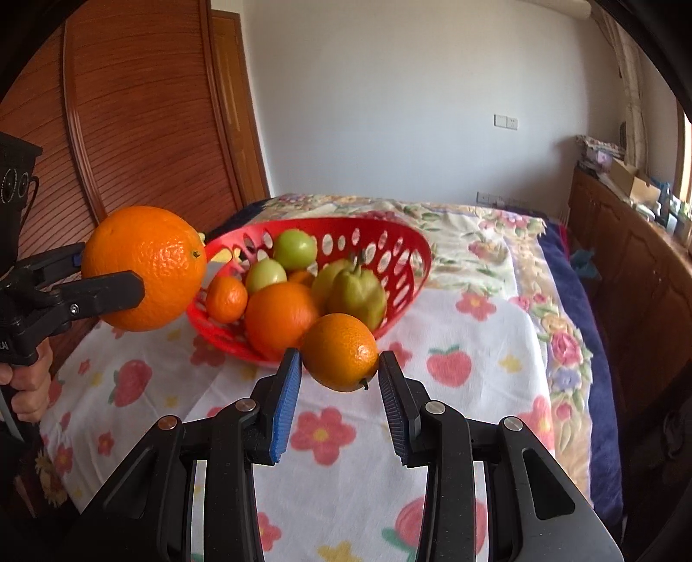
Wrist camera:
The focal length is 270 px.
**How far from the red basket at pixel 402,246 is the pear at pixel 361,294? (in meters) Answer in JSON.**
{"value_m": 0.09}

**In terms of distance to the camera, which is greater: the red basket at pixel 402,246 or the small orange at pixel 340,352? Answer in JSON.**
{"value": "red basket"}

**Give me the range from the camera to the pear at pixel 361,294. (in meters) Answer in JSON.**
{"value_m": 0.23}

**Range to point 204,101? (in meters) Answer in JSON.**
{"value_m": 0.87}

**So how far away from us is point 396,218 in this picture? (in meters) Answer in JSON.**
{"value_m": 1.10}

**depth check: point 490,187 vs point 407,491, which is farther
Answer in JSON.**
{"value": "point 490,187"}

